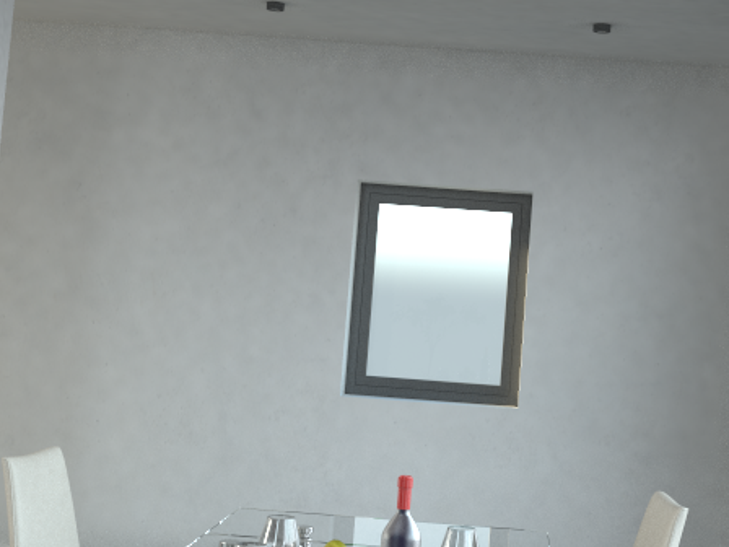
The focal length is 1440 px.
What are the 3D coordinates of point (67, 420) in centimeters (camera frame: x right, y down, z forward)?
(-149, 74, 750)

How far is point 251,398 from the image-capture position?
741cm

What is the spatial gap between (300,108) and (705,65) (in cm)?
208

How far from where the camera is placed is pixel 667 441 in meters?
7.19

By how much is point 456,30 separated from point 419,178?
876 millimetres

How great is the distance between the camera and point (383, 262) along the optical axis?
7.57m

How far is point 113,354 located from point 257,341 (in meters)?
0.74

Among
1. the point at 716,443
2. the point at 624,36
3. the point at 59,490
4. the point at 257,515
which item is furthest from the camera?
the point at 716,443

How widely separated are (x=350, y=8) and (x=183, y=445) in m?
2.41

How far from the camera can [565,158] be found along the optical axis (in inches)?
286

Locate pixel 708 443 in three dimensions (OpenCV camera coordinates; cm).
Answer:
(172, 85, 717)

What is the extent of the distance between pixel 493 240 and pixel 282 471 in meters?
1.60

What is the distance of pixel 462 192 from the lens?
24.7 feet

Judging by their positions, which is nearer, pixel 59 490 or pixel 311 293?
pixel 59 490

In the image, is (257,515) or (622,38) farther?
(622,38)

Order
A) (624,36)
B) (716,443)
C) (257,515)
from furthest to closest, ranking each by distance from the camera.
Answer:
(716,443)
(624,36)
(257,515)

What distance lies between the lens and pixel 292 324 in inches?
291

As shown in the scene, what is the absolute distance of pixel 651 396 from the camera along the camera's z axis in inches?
284

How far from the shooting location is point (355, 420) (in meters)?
7.35

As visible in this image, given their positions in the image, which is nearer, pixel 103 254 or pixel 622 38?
pixel 622 38

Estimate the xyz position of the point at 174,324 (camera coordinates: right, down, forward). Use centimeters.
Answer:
(-96, 26, 745)

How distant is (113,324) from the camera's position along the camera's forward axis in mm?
7487

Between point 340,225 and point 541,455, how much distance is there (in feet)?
5.04
